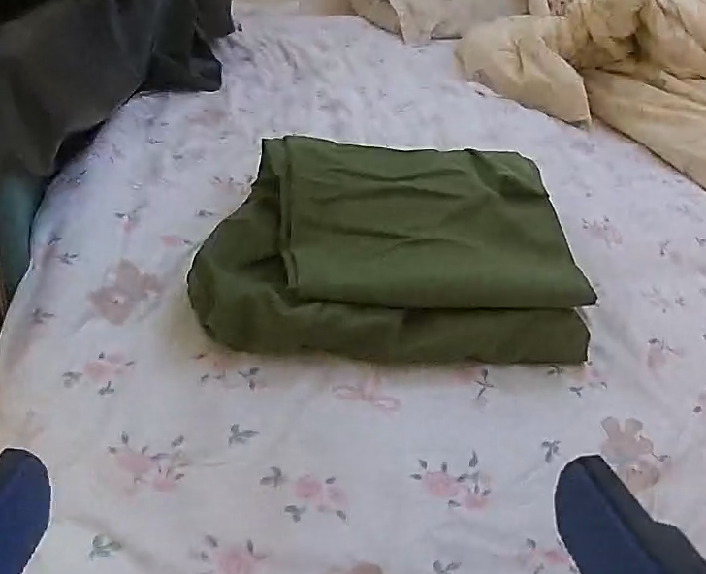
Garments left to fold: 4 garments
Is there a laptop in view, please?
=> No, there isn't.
Give the depth of point (605, 527) relative to the camera. Answer in centimetres. Tell me briefly.
=> 9.1 centimeters.
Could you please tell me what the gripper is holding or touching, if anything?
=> It doesn't appear to be holding anything.
What's the depth to the green pants at (394, 266), in centimetres? Tell me briefly.
=> About 46.0 centimeters from the camera.
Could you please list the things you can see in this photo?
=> I can see a folded green cloth item, a floral bedsheet, a dark cloth, some cream-coloured bedding and two gripper fingers.
What is the distance between the camera and point (559, 397), in centimetres? Tell me briefly.
=> 44.1 centimeters from the camera.
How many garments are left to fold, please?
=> 4 garments.
